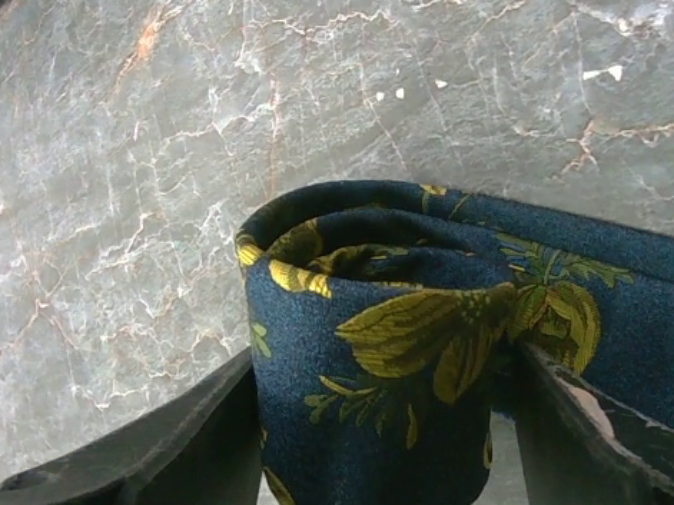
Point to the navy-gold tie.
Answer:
(385, 427)

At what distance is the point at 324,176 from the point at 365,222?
55mm

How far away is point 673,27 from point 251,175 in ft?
0.454

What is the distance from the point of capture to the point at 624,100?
135mm

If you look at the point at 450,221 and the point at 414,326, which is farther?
the point at 450,221

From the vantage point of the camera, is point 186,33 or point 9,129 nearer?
point 186,33

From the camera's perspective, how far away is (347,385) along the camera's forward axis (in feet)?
0.334

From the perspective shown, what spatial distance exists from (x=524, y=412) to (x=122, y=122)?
215 mm

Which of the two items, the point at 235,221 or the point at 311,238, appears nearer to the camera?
the point at 311,238

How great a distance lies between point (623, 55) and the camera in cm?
13.5

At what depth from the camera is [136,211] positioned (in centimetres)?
26.8

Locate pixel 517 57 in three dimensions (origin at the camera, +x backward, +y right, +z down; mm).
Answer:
(-153, 45, -49)

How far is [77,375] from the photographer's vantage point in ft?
0.993

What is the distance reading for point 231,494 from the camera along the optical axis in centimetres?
11.3

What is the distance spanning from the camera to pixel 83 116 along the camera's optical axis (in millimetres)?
299

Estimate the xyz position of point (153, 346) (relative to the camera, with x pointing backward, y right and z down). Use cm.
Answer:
(-26.0, -7.4, 3.9)

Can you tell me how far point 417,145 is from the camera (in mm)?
173

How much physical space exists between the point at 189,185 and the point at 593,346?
0.166 meters
